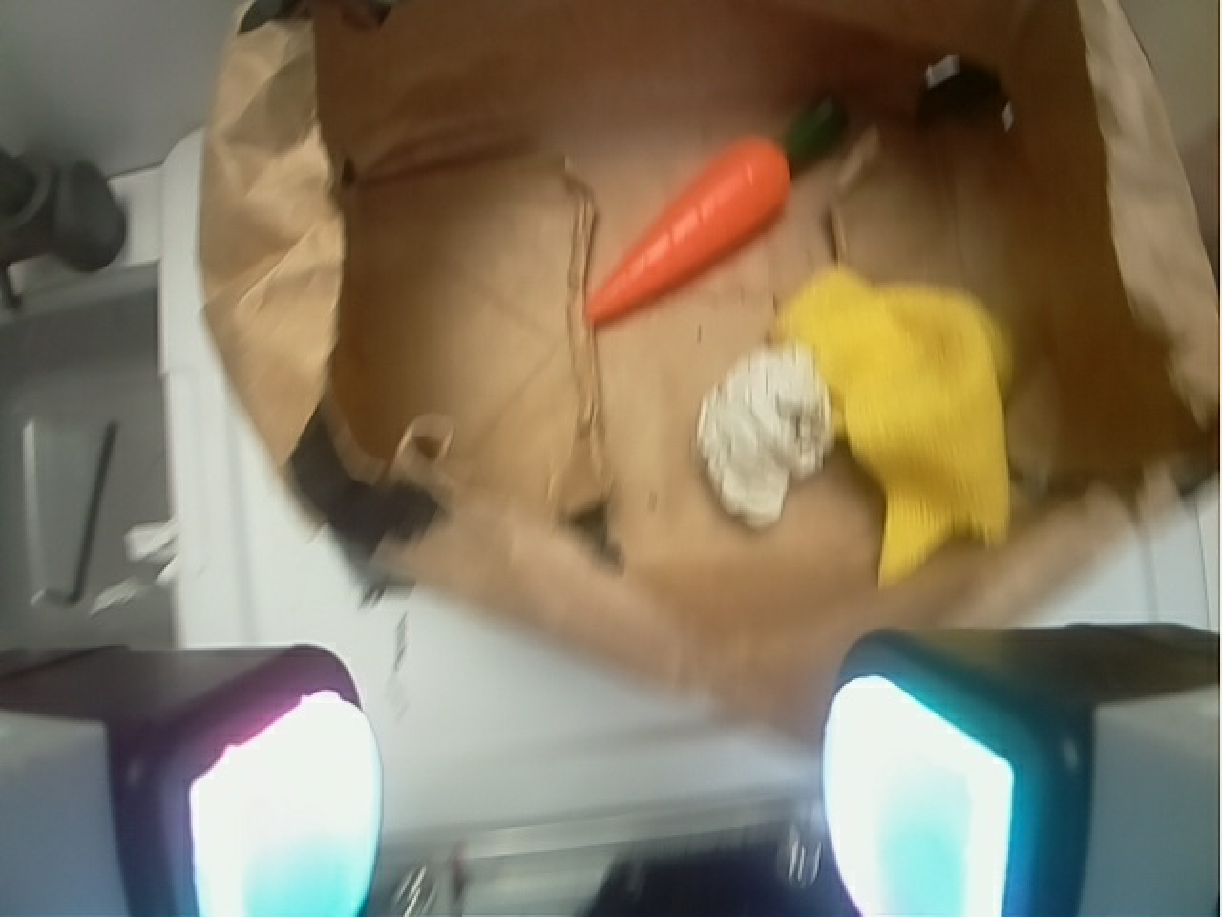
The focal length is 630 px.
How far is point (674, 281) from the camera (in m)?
0.259
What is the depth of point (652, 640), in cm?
11.8
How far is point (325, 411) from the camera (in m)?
0.130
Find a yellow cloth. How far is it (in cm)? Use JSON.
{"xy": [913, 358], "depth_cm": 20.9}
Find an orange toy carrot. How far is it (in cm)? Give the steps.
Pixel: (739, 191)
Opposite edges: (614, 318), (832, 101)
Size in pixels = sqrt((832 - 614)**2 + (318 - 101)**2) = 308 px
Physical size ~ 12.5 cm
Distance = focal length * physical size / size in pixels = 630 * 12.5 / 308 = 25.6 cm
